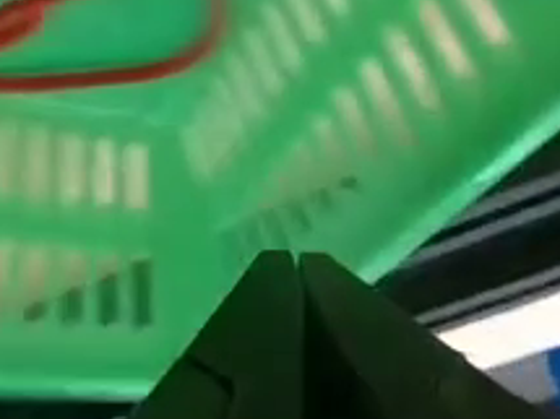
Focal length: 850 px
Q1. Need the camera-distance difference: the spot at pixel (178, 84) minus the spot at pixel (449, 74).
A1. 4.9 cm behind.

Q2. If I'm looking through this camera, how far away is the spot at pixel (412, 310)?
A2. It's roughly 22.5 cm from the lens.

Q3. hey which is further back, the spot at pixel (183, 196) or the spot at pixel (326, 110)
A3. It would be the spot at pixel (183, 196).

